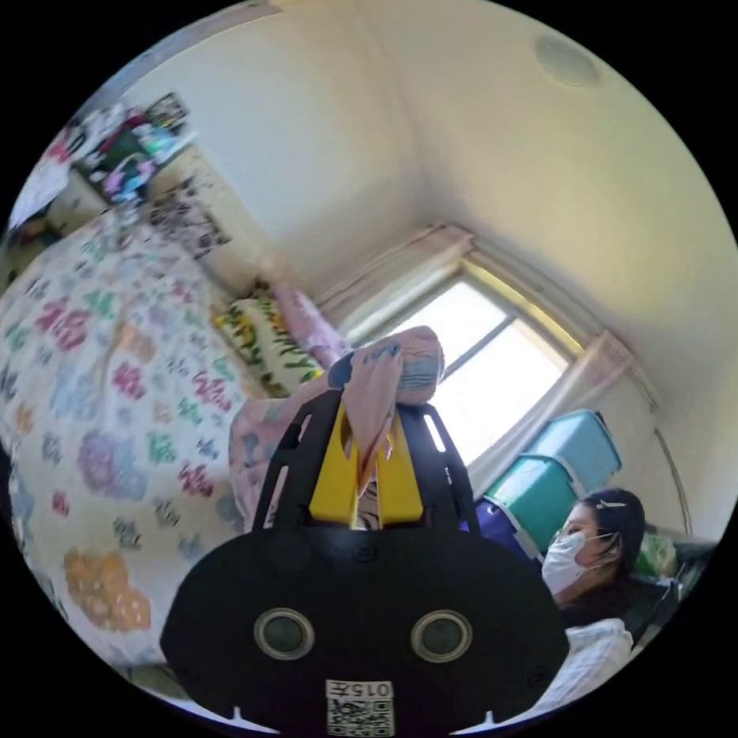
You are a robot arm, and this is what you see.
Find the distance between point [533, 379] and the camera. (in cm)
156.1 cm
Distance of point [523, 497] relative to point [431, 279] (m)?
2.001 m
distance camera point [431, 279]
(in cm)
208.6 cm
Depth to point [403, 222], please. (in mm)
2326 mm
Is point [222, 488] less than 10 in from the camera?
no
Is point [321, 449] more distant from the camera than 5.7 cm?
yes
